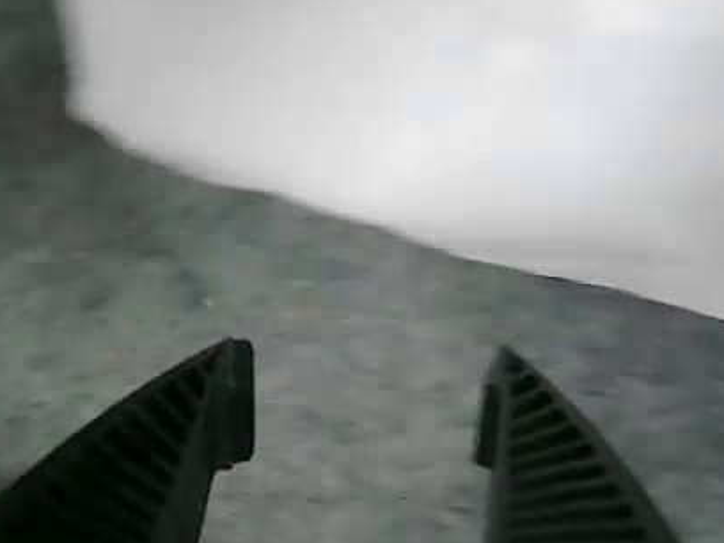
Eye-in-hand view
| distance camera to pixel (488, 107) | 0.174 meters |
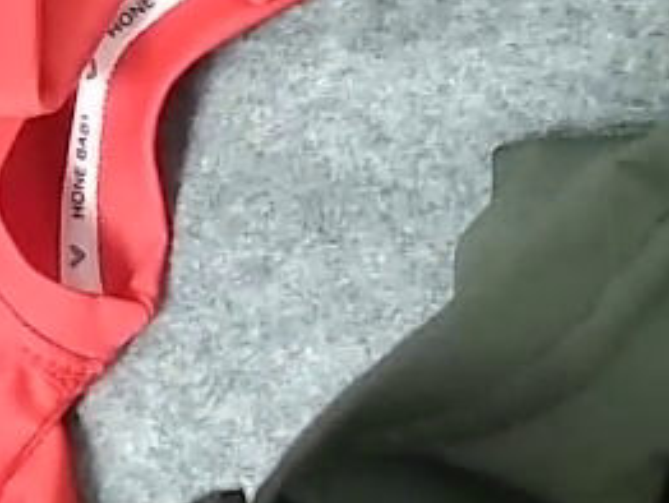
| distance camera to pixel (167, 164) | 0.273 meters |
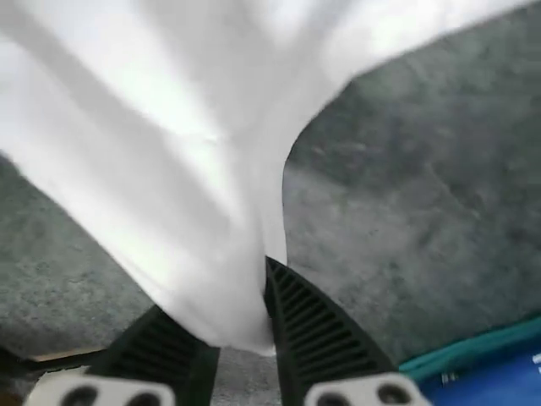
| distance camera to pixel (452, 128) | 0.183 meters |
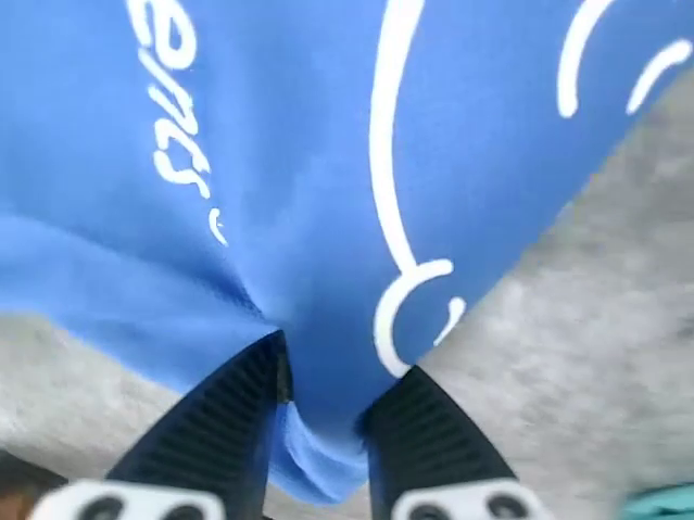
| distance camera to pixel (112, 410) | 0.208 meters |
